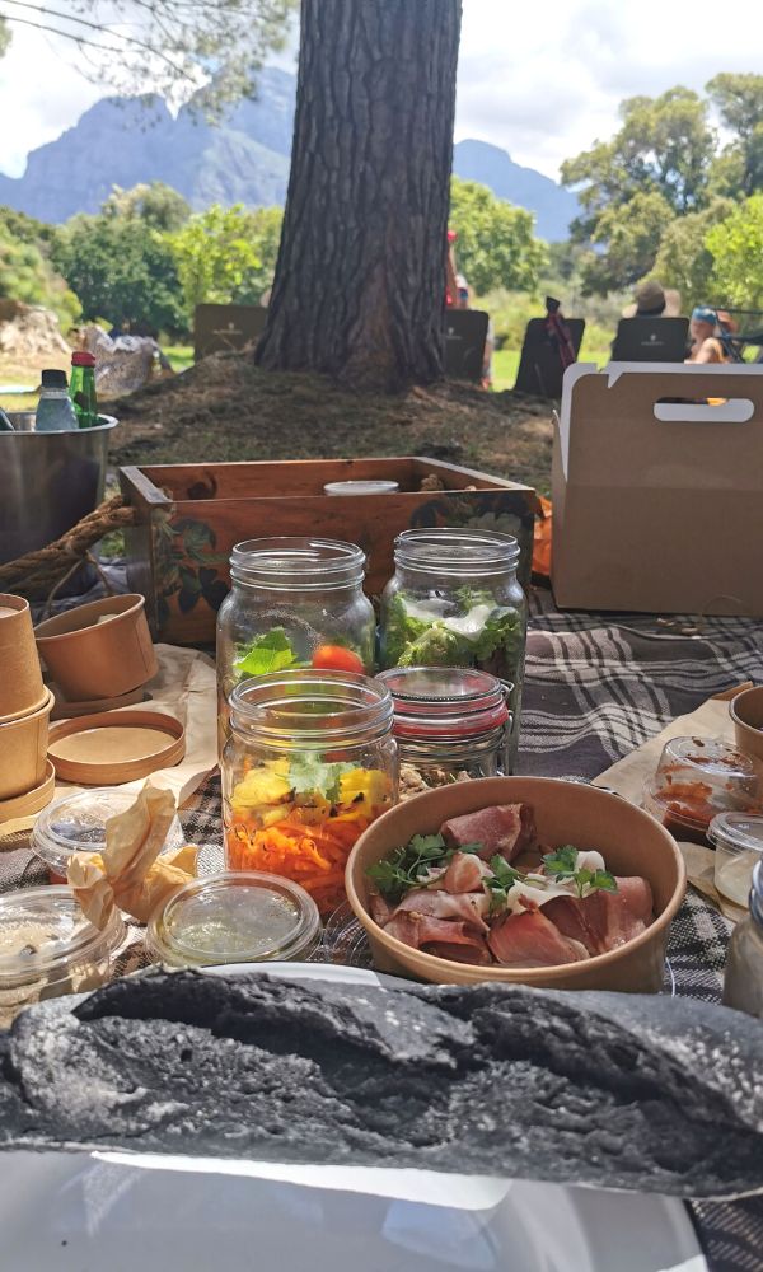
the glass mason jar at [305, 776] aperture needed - 0.093 m
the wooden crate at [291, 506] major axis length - 0.377 m
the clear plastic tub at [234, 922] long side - 0.083 m
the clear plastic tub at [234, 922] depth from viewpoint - 0.645 m
